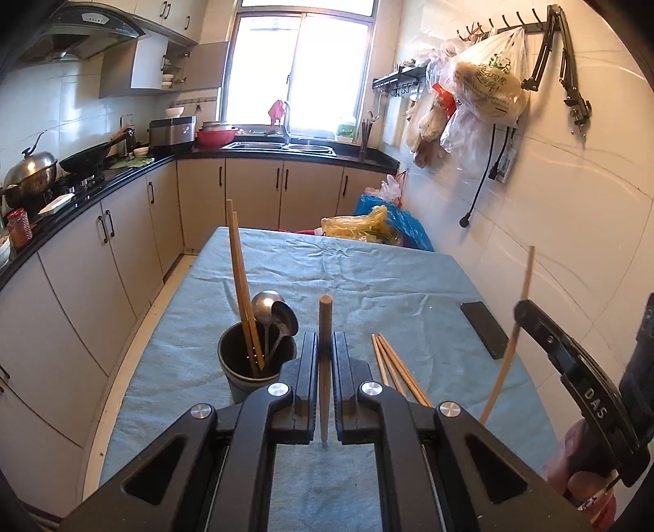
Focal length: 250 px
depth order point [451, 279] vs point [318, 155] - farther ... point [318, 155]
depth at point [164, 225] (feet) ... 4.4
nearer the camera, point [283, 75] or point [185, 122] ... point [185, 122]
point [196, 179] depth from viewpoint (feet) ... 4.7
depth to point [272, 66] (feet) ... 5.0
